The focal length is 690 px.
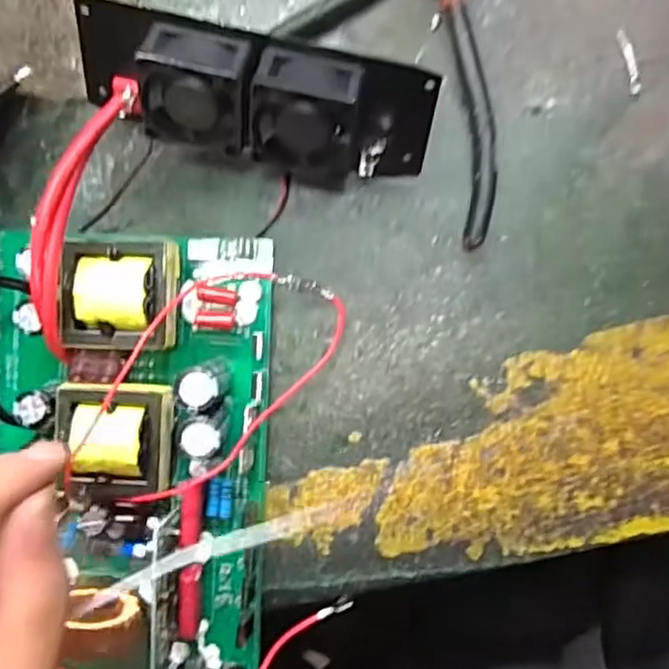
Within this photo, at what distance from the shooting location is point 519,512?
305 mm

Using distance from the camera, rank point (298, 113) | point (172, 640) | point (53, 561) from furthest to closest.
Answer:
point (172, 640), point (298, 113), point (53, 561)

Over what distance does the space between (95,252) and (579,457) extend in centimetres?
22.3

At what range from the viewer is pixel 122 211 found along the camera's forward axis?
1.024 feet

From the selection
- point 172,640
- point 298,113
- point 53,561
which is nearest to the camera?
point 53,561

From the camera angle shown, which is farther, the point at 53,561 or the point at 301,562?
the point at 301,562

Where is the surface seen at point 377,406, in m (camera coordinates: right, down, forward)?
(0.019, 0.032, 0.309)

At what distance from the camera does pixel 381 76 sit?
0.919 ft

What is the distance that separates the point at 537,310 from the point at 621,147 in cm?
7.8

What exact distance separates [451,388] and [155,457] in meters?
0.130

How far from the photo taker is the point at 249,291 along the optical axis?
304 mm

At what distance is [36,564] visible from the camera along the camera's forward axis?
18.0 centimetres

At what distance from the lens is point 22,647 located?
0.178 metres

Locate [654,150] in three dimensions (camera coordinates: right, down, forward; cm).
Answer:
(13.7, -7.9, 29.8)

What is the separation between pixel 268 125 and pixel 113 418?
0.132 m

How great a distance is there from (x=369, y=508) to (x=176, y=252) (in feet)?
0.460

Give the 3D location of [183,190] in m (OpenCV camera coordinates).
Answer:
(-0.068, -0.065, 0.307)

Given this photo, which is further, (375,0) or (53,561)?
(375,0)

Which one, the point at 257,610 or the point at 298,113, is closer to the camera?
the point at 298,113

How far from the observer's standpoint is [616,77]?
297 millimetres

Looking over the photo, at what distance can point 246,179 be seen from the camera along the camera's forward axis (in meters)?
0.304

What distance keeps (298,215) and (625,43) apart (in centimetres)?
15.7

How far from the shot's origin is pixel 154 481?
0.921ft
